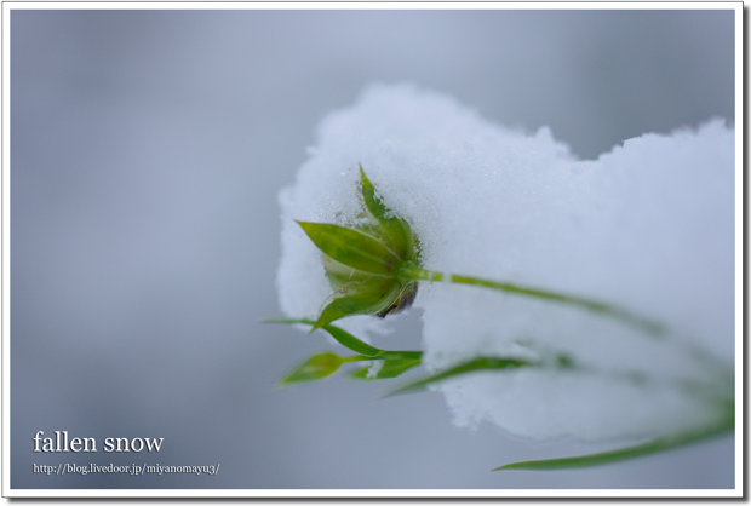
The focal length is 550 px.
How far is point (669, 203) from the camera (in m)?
0.054
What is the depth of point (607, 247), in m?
0.054
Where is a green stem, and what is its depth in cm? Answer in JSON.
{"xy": [539, 293], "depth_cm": 5.2}
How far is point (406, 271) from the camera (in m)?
0.067
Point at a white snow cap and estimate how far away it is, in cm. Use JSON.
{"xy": [543, 245], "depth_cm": 5.7}
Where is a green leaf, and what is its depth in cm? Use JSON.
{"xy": [621, 452], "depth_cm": 5.0}
